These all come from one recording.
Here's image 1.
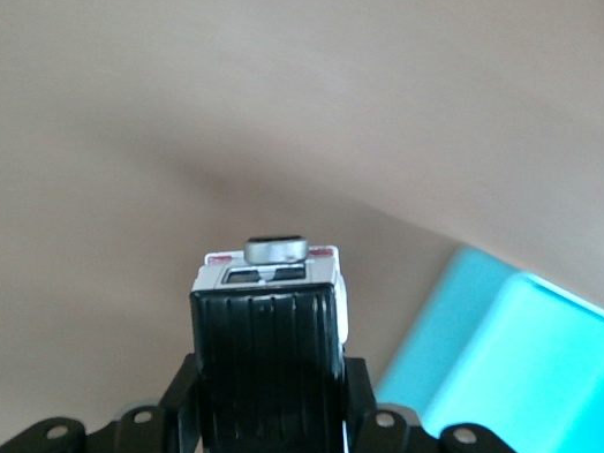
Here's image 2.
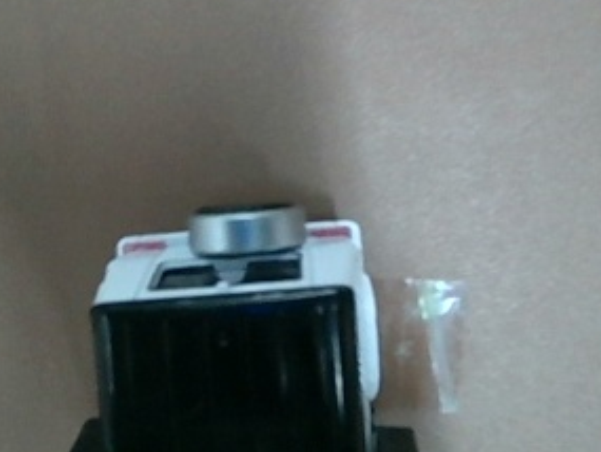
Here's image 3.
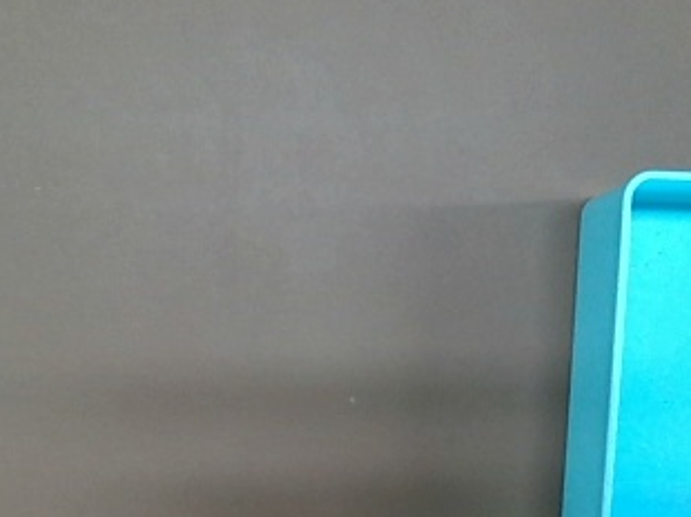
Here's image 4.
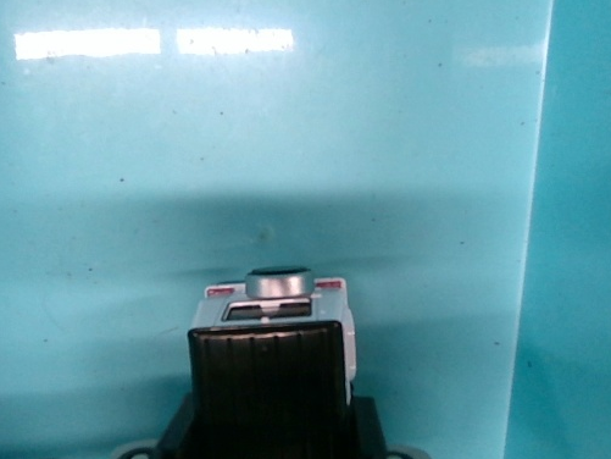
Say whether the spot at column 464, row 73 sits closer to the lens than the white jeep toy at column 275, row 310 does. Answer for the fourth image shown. no
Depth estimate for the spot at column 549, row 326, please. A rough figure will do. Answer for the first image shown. 0.45 m
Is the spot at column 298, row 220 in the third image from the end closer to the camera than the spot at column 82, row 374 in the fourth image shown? yes
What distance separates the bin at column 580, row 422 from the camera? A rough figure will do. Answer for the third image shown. 0.53 m
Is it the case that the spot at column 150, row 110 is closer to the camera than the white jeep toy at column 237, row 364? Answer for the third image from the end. no
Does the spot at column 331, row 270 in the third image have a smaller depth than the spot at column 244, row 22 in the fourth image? no
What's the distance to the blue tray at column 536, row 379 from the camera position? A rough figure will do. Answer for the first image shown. 0.47 m
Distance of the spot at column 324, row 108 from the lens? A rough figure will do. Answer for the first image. 0.38 m
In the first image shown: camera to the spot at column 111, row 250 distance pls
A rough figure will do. 0.39 m
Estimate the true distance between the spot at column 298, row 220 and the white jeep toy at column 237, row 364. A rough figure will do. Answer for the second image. 0.03 m
